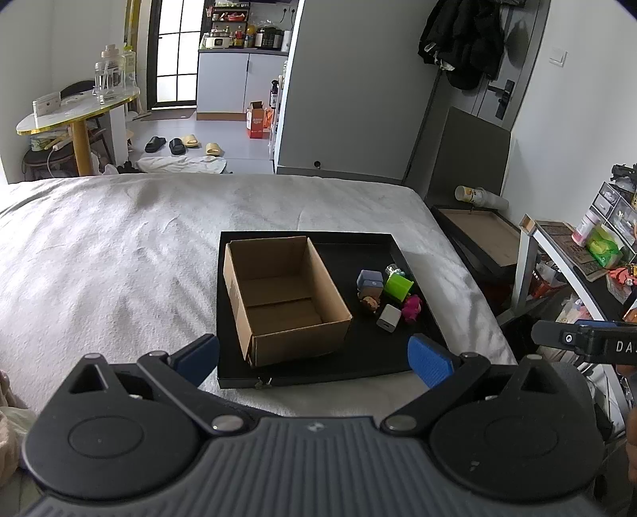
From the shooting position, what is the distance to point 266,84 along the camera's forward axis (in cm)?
251.6

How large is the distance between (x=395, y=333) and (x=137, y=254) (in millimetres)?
592

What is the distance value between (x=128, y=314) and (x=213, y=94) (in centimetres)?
280.2

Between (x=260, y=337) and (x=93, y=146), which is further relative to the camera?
(x=93, y=146)

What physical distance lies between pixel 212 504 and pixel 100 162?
6.808 feet

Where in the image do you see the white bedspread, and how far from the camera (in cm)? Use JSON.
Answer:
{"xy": [112, 259], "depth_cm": 57.6}

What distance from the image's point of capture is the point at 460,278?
70.1 cm

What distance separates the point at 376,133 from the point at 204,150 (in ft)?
4.257

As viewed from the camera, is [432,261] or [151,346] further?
[432,261]

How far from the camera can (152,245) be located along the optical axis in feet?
2.081

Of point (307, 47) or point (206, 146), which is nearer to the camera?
point (307, 47)

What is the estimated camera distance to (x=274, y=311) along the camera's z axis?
53.7 cm

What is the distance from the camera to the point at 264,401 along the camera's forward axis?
0.420 metres

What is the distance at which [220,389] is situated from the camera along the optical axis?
418 millimetres

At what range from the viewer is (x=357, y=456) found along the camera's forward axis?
49 mm

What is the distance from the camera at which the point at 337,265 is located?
678 millimetres

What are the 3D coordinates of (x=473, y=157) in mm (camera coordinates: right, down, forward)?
(670, -454, 1063)

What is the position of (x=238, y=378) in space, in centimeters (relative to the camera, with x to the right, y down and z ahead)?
(-11.0, 16.5, 40.1)
